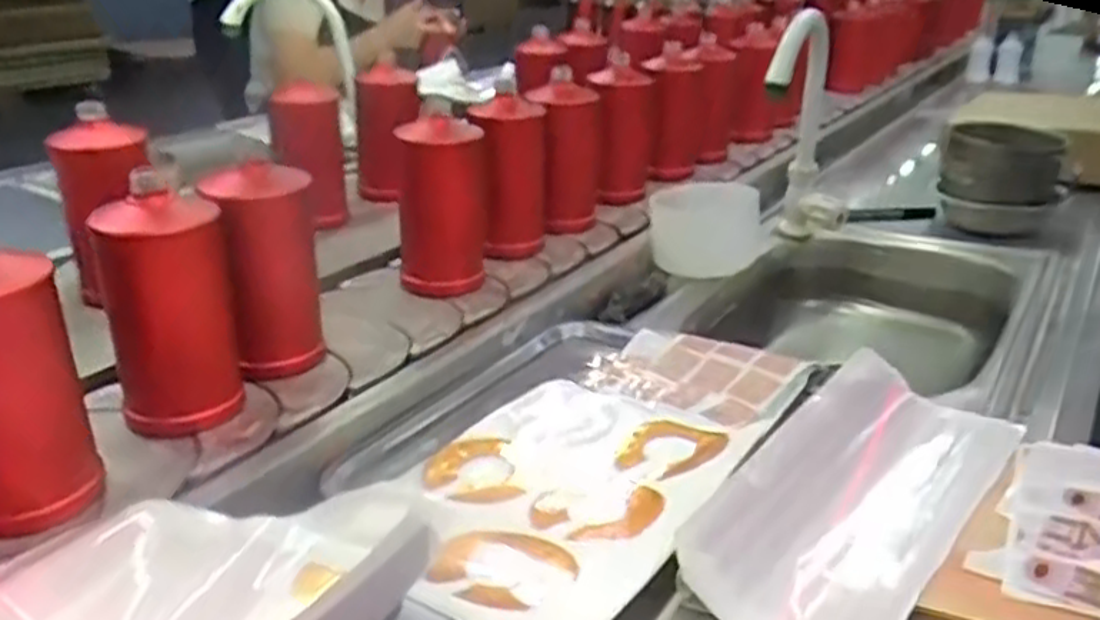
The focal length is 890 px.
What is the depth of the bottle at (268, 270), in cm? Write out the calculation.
Edges: (248, 161), (302, 373)
Real size ≈ 18.3 cm
Size in the image = √((302 − 248)² + (373 − 161)²) = 219 px
Depth = focal length × real size / size in the image = 890 × 18.3 / 219 = 74.4 cm
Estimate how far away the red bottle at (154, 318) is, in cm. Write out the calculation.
Edges: (142, 166), (195, 434)
Real size ≈ 20.6 cm
Size in the image = √((195 − 142)² + (434 − 166)²) = 273 px
Depth = focal length × real size / size in the image = 890 × 20.6 / 273 = 67.2 cm
